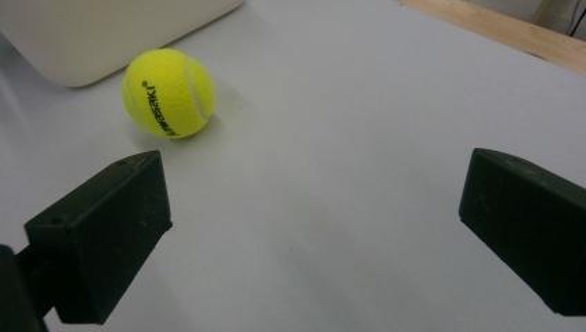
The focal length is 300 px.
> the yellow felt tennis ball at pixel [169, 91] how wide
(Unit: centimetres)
Close to 6.4 centimetres.
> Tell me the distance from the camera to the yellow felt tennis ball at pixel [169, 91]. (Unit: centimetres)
I'd say 20.4 centimetres.
